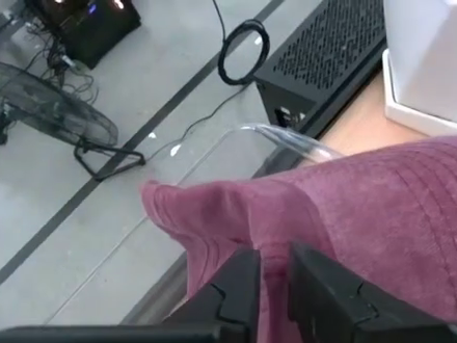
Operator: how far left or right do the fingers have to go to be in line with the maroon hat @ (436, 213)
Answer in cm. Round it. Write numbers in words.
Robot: Six centimetres to the right.
